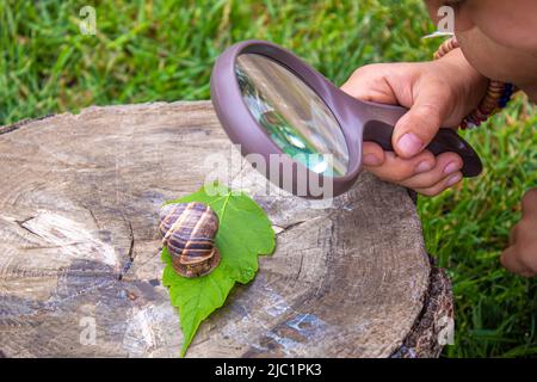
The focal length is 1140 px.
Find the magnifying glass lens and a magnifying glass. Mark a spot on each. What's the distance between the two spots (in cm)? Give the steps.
Magnifying glass lens: at (292, 115), depth ~ 57.5 cm
Magnifying glass: at (304, 122), depth ~ 57.8 cm
Gap across the image ~ 0.7 cm
Depth gap = 57.8 - 57.5 = 0.3 cm
Straight-line distance = sqrt(gap across the image**2 + depth gap**2) = sqrt(0.7**2 + 0.3**2) = 0.8 cm
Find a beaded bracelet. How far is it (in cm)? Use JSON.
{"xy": [489, 98], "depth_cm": 70.6}
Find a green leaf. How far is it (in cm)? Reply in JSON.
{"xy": [233, 252], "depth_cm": 59.3}
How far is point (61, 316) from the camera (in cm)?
55.8
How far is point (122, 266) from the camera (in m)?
0.585
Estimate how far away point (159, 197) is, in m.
0.633
